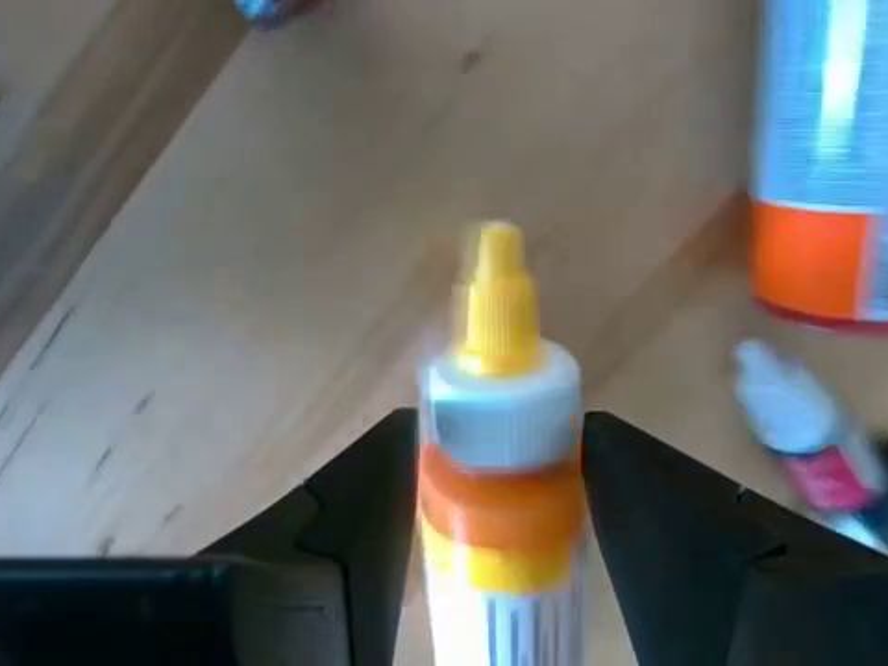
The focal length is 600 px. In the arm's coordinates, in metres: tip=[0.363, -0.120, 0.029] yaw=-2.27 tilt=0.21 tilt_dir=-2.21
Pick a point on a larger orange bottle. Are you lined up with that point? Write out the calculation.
Larger orange bottle: at (868, 167)
Spot straight below the gripper: (510, 441)
Error right in the image ≈ 0.052 m
Error up in the image ≈ 0.048 m
Image right, in the arm's axes = (cos(yaw), sin(yaw)) = (cos(-2.27), sin(-2.27)) = (-0.644, -0.765)
Image up, in the arm's axes = (-sin(yaw), cos(yaw)) = (0.765, -0.644)
Move = error right × image right + error up × image up = 0.052 × (-0.644, -0.765) + 0.048 × (0.765, -0.644) = (0.003, -0.071) m
Goal = tip + move = (0.363, -0.120) + (0.003, -0.071) = (0.366, -0.191) m
Length of the move = √(0.003² + (-0.071)²) = 0.071 m
Lined up (within 0.02 m)? 0.071 ≥ 0.02, so no
